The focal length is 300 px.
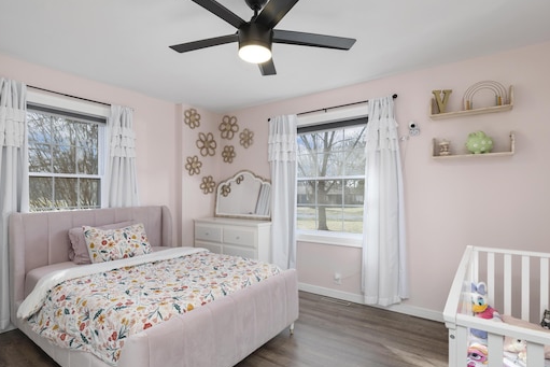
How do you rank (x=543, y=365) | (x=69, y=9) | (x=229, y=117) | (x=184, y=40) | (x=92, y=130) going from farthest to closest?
(x=229, y=117)
(x=92, y=130)
(x=184, y=40)
(x=69, y=9)
(x=543, y=365)

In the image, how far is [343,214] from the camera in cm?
366

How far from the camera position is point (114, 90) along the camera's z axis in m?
3.60

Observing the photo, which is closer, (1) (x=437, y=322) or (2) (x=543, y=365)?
(2) (x=543, y=365)

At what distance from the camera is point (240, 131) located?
4477 millimetres

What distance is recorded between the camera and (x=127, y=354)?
4.99 ft

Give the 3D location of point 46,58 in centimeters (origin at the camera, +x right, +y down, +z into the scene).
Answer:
(-208, -114, 285)

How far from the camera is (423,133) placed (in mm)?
3006

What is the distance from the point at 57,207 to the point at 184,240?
154cm

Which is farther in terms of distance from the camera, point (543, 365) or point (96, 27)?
point (96, 27)

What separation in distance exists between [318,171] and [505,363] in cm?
267

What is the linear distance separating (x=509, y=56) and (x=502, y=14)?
0.71m

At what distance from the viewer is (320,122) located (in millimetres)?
3723

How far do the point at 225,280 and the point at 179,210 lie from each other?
2.16 m

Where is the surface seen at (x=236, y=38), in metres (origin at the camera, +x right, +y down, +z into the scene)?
(-0.23, -0.87, 1.82)

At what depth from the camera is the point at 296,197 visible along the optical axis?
387cm

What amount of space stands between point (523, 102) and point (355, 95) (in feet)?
5.11

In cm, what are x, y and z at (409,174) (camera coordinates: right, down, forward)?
(141, -9, 308)

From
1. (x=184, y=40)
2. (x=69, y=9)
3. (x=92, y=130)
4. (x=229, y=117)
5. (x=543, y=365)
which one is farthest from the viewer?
(x=229, y=117)

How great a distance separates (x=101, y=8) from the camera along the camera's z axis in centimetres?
206

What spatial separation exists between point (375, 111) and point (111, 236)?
9.69 feet

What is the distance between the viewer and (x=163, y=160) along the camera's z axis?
4.09 m

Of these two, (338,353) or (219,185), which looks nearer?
(338,353)
